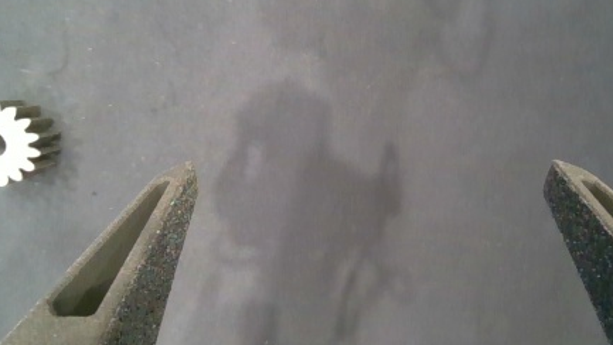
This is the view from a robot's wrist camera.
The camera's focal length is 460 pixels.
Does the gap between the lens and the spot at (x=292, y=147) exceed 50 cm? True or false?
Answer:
False
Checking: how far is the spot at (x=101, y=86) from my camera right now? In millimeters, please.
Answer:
309 mm
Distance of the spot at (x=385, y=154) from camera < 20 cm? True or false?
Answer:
False
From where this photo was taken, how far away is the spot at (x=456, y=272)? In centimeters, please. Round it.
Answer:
35 cm
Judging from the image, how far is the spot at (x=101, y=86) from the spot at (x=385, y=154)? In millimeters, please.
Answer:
196 mm
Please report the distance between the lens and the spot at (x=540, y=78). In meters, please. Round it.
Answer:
0.32 m
